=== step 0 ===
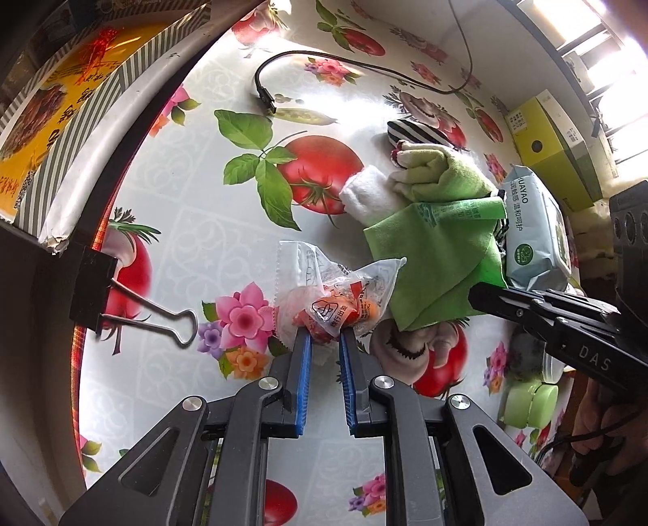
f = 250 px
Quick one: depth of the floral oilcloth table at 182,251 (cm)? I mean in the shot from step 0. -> about 13.2 cm
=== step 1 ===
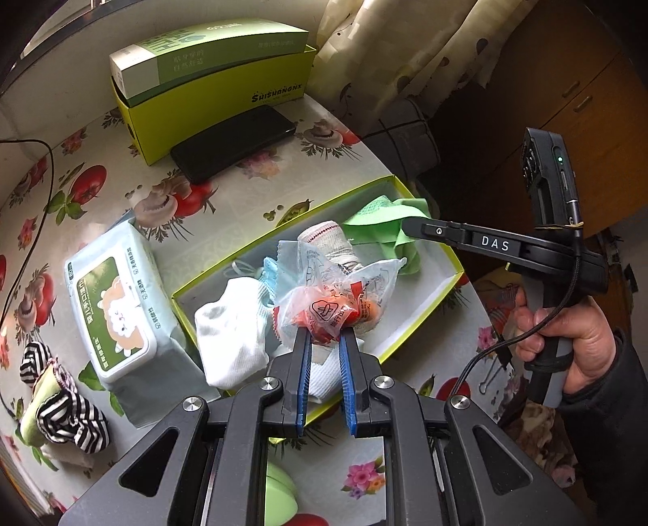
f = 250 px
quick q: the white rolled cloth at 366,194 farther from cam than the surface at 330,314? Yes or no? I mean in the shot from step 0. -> yes
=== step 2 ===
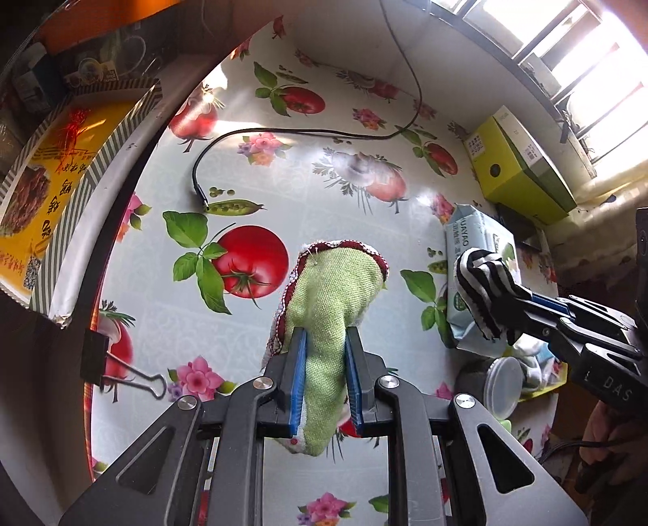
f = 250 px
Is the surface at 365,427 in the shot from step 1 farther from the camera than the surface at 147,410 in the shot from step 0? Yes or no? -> no
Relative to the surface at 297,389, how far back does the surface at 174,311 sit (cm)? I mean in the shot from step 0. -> about 4.9 cm
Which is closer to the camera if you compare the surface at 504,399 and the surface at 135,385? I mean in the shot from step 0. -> the surface at 135,385
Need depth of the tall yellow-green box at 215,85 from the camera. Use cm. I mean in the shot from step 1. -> about 21.4 cm
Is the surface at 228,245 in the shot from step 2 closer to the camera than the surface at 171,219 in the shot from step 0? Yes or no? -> no
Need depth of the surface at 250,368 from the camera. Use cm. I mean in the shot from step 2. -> about 18.8 cm
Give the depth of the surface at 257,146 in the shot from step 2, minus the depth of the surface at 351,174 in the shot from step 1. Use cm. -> -6.2 cm
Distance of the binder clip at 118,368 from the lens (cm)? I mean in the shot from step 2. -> about 14.9 cm
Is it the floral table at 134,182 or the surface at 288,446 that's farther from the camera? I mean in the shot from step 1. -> the floral table at 134,182
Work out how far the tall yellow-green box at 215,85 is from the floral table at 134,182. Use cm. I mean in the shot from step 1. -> about 15.5 cm
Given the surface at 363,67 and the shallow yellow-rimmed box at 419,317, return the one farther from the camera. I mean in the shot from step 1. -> the surface at 363,67
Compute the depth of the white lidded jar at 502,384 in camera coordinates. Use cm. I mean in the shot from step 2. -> about 19.1 cm
